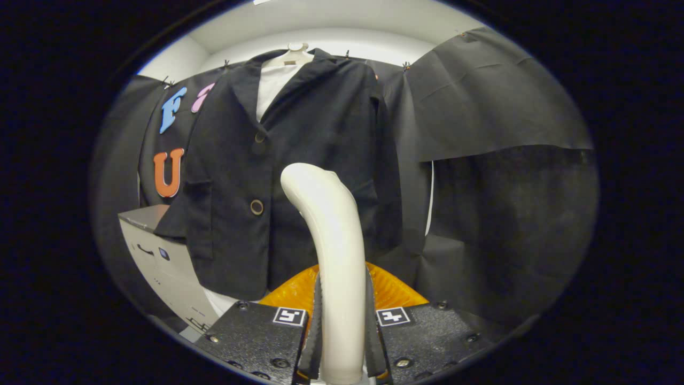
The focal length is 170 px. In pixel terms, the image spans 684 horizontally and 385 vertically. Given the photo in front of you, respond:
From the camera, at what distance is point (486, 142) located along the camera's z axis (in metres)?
0.396

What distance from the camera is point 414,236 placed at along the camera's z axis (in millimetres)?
762

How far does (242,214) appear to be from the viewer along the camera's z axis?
222mm

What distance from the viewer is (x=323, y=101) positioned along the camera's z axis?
0.874 feet

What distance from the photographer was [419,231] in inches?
29.82

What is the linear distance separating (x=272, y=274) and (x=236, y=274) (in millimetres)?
63

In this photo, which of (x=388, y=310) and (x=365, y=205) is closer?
(x=388, y=310)

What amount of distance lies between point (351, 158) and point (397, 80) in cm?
97.9

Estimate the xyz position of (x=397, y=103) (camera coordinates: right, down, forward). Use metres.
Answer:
(0.295, -0.605, 0.831)

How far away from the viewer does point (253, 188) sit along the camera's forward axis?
0.757 ft

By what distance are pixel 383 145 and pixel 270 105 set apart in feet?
0.751

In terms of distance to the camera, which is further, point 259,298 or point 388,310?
point 259,298

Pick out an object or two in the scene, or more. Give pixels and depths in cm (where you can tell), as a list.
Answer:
- light grey cabinet (160,261)
- garment steamer (328,240)
- dark navy jacket (299,156): 25.3 cm
- white mannequin torso (273,81): 25.5 cm

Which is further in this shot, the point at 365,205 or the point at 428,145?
the point at 428,145

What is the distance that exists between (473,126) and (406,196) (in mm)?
499

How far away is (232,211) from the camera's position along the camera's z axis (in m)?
0.219

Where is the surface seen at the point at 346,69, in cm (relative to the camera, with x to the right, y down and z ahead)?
(-0.1, -32.3, 28.6)

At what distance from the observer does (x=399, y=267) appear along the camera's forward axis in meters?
0.739
